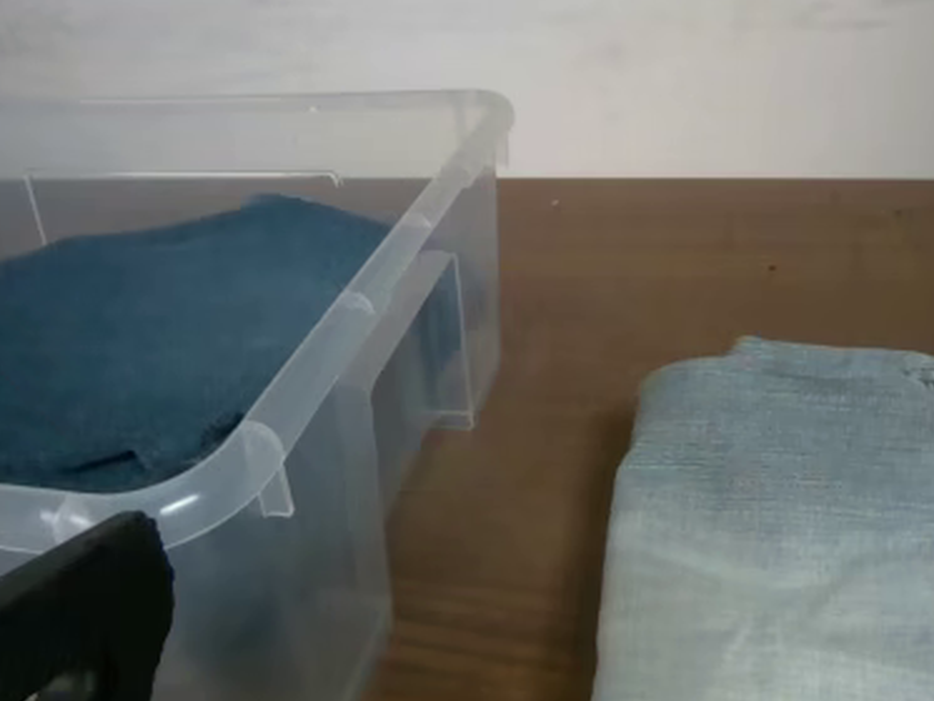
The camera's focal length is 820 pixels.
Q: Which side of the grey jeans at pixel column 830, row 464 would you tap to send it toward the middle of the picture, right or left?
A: right
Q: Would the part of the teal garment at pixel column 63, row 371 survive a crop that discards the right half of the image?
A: yes
